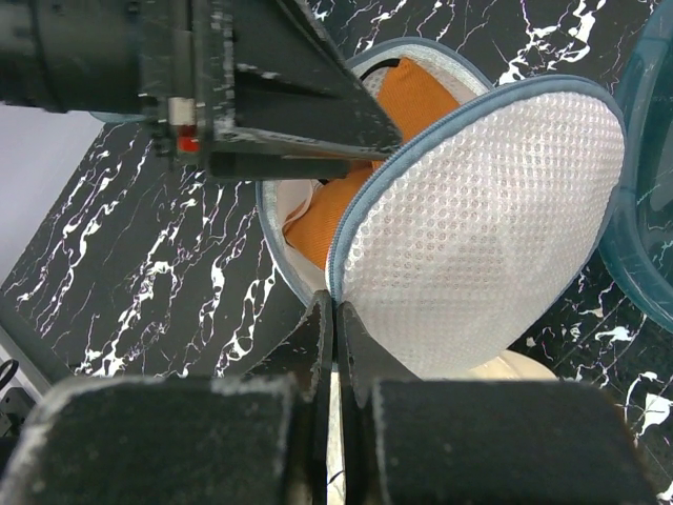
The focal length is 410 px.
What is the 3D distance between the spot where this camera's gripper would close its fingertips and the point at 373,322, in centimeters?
1.4

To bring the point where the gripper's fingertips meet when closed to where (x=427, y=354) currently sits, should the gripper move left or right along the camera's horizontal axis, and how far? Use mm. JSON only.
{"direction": "right", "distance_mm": 39}

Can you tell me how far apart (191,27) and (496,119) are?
104 millimetres

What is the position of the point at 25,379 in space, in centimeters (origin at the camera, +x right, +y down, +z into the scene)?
(-36.9, 14.3, 47.7)

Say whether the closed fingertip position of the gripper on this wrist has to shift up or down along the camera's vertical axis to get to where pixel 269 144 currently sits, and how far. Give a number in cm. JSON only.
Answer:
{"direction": "up", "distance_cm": 5.8}

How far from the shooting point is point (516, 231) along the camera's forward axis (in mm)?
154

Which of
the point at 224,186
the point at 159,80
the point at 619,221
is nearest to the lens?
the point at 159,80

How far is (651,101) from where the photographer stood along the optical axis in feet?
0.759

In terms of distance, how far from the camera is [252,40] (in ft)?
0.464

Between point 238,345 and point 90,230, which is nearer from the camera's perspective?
point 238,345

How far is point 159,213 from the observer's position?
1.563ft

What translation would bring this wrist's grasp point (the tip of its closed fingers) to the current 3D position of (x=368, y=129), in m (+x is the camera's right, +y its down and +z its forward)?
(0.013, -0.071, 0.017)

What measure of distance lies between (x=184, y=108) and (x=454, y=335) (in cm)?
13.6

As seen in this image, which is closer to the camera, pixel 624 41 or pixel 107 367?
pixel 624 41

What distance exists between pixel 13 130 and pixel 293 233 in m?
0.534

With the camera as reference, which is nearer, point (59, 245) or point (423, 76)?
point (423, 76)

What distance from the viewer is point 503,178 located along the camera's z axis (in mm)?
140

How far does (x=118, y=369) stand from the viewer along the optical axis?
42.9 cm

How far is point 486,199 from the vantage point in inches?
5.55

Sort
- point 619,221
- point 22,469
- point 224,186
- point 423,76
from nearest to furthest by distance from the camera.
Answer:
point 22,469 → point 619,221 → point 423,76 → point 224,186

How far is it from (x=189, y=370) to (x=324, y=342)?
340mm

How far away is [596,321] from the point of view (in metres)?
0.281

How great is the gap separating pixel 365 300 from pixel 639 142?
0.646 ft

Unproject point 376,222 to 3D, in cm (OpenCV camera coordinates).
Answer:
(1.1, -1.1, 12.7)

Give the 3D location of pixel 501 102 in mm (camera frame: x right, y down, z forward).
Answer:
(50, -49, 129)

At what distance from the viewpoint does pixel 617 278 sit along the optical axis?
21.7 centimetres

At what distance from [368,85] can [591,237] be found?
14.8cm
